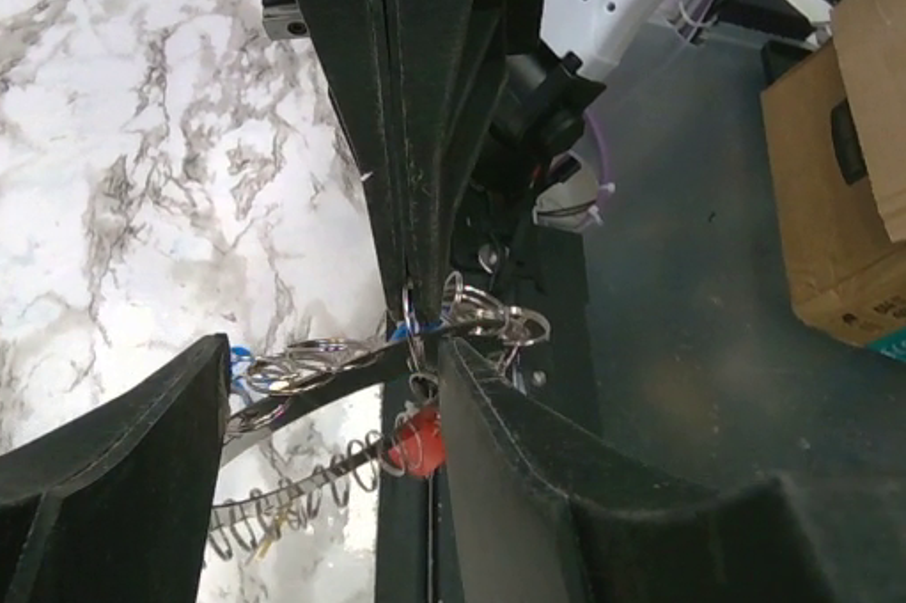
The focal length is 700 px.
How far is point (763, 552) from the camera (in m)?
0.034
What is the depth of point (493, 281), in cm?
53.1
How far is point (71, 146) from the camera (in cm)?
51.2
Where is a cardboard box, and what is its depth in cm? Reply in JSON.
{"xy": [850, 236], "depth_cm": 53.9}
